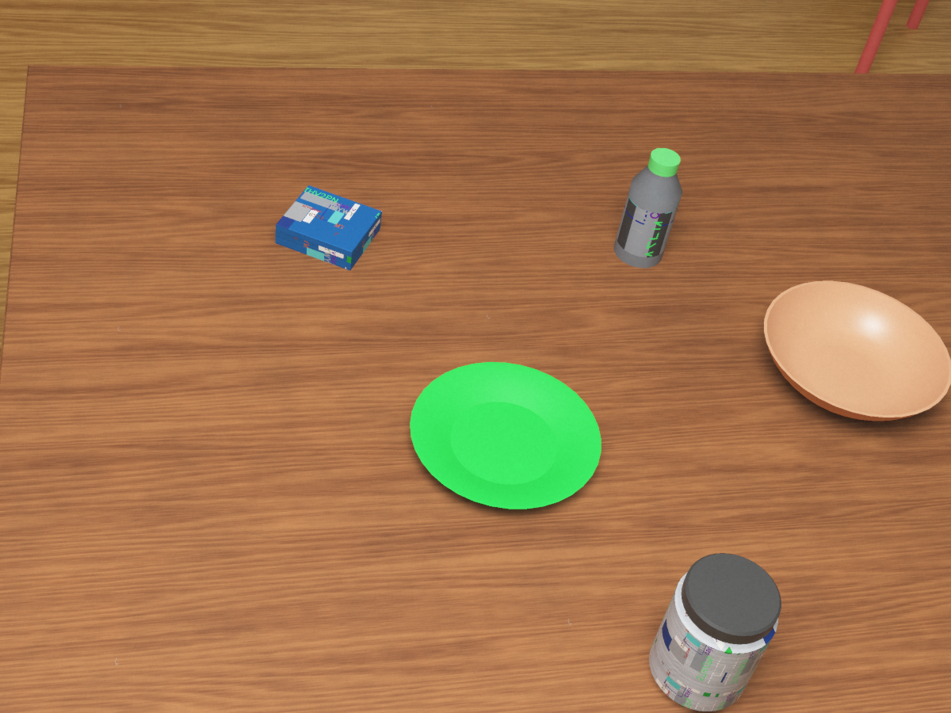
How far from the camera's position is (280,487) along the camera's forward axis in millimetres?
1091

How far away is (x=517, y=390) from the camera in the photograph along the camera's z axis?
46.97 inches

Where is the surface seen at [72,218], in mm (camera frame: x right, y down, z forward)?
(-403, -138, 1291)

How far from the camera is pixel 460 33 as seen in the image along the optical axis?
2.770 metres

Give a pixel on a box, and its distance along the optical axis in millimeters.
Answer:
(328, 227), 1293 millimeters

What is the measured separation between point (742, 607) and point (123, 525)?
0.492 meters

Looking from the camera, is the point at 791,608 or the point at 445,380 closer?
the point at 791,608

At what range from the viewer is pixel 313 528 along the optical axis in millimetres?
1067

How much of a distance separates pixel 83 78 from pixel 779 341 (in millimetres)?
819

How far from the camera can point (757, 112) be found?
5.212ft

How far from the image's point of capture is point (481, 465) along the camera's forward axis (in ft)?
3.715

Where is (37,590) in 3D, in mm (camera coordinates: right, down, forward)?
(-336, 180, 992)

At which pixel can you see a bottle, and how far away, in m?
(650,211), 1.300 m

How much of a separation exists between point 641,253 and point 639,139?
232 millimetres

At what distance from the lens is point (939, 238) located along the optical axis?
145.8 cm

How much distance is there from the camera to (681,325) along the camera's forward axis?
1.300m

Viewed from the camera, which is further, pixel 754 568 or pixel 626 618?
pixel 626 618

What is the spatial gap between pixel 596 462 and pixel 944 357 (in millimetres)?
381

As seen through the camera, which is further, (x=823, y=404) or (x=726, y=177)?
(x=726, y=177)
